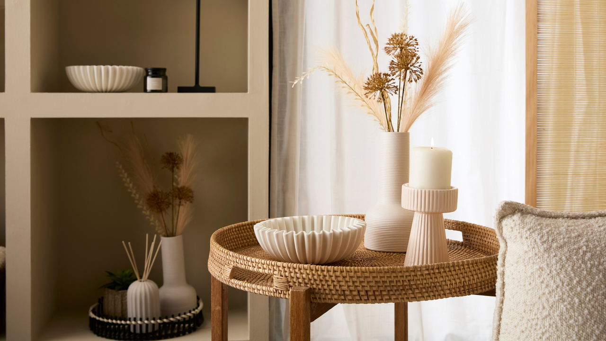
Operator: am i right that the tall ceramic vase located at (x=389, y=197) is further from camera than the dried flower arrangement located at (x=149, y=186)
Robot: nope
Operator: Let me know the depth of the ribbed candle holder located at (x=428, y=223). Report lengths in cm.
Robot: approx. 128.1 cm
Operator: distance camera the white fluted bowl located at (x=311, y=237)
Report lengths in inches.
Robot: approx. 47.6 in
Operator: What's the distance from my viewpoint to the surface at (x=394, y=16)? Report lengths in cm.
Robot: approx. 208.8 cm
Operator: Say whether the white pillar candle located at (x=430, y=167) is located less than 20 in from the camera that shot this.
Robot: nope
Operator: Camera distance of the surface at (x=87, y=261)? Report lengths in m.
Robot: approx. 2.197 m
